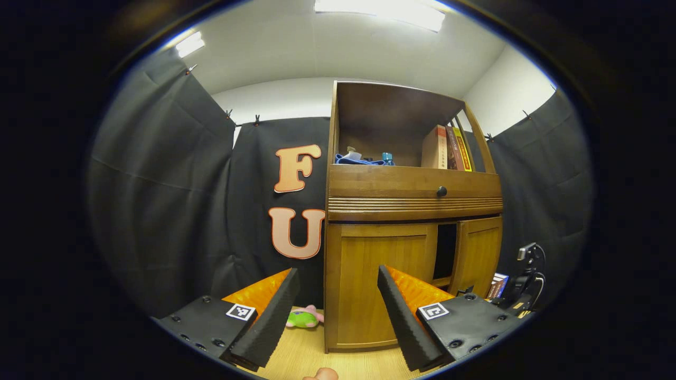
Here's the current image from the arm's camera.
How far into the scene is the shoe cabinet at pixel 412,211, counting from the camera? 36.3 cm
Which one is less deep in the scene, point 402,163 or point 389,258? point 389,258
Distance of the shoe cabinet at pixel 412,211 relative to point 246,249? 89.1 cm
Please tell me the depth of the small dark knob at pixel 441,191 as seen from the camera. 35.8 cm
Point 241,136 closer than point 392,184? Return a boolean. false
